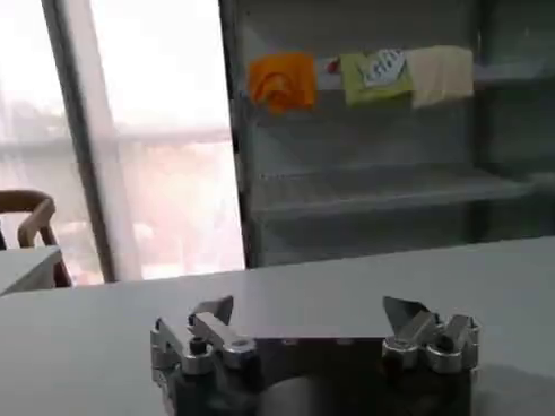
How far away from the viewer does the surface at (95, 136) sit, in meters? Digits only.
1.634
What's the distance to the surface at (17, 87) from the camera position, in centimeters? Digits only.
159.5
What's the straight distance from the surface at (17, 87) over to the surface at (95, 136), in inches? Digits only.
14.5
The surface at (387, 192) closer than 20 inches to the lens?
Nope.
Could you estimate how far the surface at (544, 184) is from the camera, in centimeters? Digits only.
110.8
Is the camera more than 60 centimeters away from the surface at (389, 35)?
Yep.
